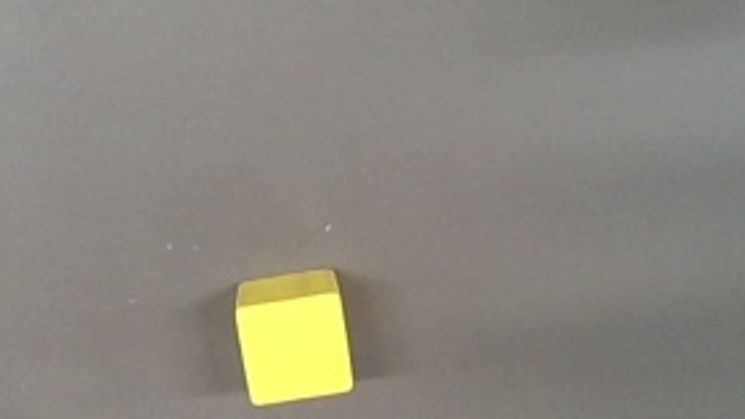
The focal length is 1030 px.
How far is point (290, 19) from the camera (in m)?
0.493
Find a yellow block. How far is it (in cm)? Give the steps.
Pixel: (295, 338)
Endpoints: (239, 345), (347, 329)
Size in the image = √((347 − 239)² + (345 − 329)²) = 109 px
Actual size ≈ 5.0 cm
Depth = focal length × actual size ÷ size in the image = 1030 × 5.0 ÷ 109 = 47.2 cm
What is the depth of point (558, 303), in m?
0.516
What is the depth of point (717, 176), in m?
0.499
